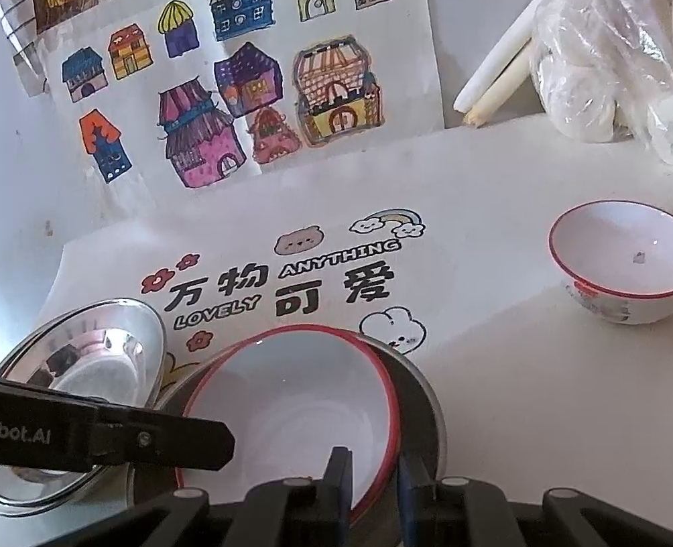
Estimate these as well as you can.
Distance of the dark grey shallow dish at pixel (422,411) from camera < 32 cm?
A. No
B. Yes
B
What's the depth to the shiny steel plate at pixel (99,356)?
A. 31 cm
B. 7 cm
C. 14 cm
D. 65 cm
A
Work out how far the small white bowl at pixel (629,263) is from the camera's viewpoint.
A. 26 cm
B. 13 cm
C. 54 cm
A
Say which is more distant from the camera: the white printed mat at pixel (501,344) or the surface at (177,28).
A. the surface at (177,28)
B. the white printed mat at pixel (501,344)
A
